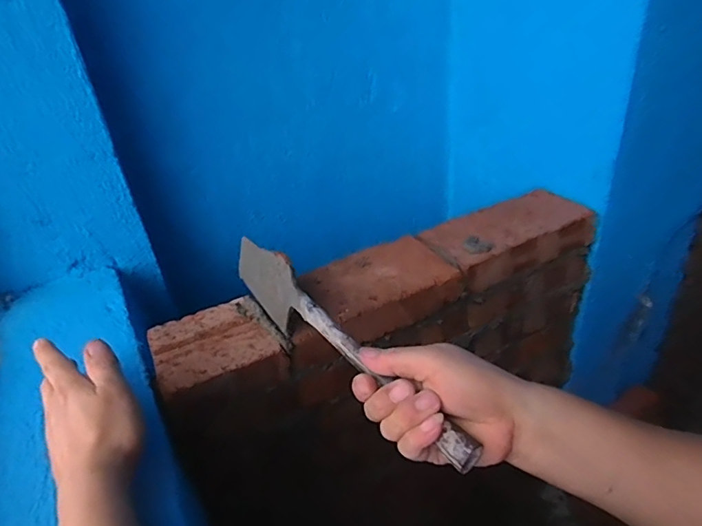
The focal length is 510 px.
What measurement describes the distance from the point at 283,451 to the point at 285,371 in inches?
21.32

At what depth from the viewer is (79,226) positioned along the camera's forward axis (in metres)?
0.643

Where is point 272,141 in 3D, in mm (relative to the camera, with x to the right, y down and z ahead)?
(-121, -188, 793)

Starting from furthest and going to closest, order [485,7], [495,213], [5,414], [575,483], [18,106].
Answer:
[485,7]
[495,213]
[18,106]
[5,414]
[575,483]

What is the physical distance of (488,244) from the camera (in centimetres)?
63.6

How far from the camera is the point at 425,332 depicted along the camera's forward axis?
2.005 feet

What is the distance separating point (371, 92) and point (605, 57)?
33.9cm

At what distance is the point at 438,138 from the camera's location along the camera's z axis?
0.896m

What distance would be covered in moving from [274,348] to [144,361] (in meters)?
0.139

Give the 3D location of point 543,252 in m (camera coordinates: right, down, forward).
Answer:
(0.247, -0.014, 0.658)

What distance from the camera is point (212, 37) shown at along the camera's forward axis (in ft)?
2.257

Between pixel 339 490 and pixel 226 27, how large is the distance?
2.735 feet

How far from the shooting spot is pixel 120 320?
1.918 ft

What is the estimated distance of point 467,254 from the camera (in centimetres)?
62.4

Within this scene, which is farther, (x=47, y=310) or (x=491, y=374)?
(x=47, y=310)

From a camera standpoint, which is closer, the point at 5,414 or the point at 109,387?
the point at 109,387

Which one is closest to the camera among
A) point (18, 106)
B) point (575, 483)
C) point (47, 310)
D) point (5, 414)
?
point (575, 483)

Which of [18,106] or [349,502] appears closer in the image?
[18,106]

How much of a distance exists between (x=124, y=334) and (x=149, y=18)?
393mm

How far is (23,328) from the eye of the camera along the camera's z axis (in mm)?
590

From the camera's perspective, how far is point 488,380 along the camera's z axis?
35.6 cm

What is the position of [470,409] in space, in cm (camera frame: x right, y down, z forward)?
(8.2, 10.1, 35.0)

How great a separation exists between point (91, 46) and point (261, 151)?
0.262m
